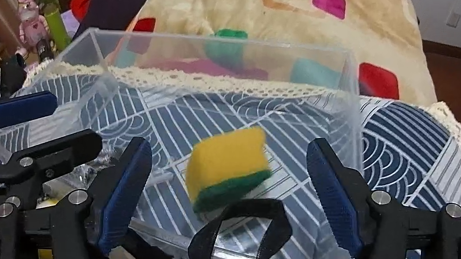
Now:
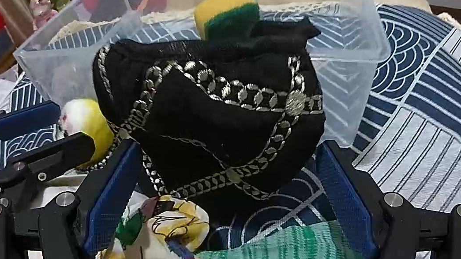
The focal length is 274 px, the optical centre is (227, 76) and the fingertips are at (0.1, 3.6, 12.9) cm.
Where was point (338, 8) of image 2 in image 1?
[330, 99]
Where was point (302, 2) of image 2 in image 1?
[292, 84]
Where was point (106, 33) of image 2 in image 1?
[82, 94]
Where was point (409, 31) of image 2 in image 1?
[399, 157]
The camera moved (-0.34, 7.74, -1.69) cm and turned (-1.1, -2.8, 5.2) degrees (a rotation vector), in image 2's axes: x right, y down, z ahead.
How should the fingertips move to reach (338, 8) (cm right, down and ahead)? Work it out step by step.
In image 1: (330, 99)
Lens distortion: too large to triangulate
Estimated depth ~ 25.3 cm
Right of the camera ~ 11.1 cm
Down from the camera ~ -6.8 cm
From the fingertips = (right, down, depth) - fingertips = (11.1, -6.8, 25.3) - (0.1, 3.6, 12.9) = (11.0, -10.4, 12.4) cm
Is that point where the fingertips would close? no
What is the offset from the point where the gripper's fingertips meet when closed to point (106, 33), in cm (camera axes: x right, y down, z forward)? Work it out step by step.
In image 1: (82, 94)
Lens distortion: too large to triangulate
Estimated depth ~ 27.5 cm
Right of the camera ~ -13.1 cm
Down from the camera ~ -4.6 cm
From the fingertips = (right, down, depth) - fingertips = (-13.1, -4.6, 27.5) - (0.1, 3.6, 12.9) = (-13.2, -8.2, 14.6) cm
Is that point where the fingertips would close? no
